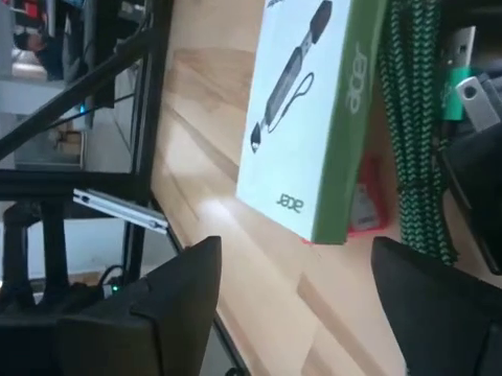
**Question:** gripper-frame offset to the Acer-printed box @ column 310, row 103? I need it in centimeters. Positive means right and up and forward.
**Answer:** [+0.6, +4.1, +3.8]

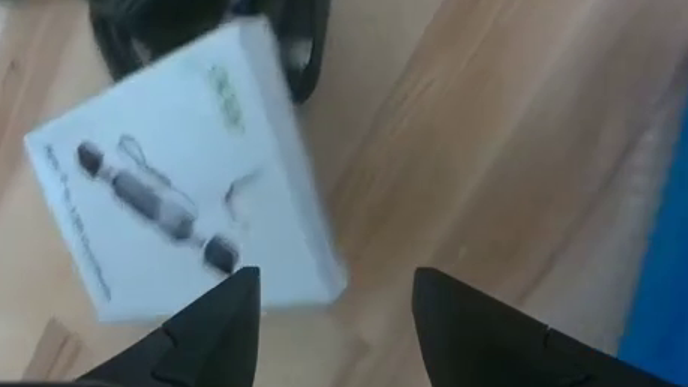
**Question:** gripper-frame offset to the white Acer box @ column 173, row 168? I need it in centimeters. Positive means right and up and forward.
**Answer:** [-4.9, +1.1, +5.4]

